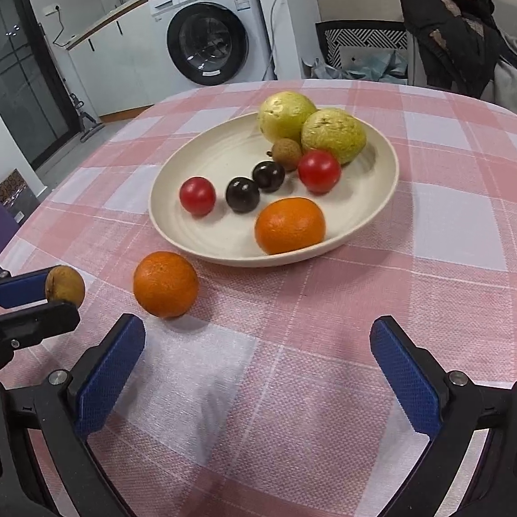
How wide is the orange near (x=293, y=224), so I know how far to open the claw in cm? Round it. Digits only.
4
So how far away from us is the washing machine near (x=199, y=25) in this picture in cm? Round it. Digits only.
117
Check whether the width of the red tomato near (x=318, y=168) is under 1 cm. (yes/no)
No
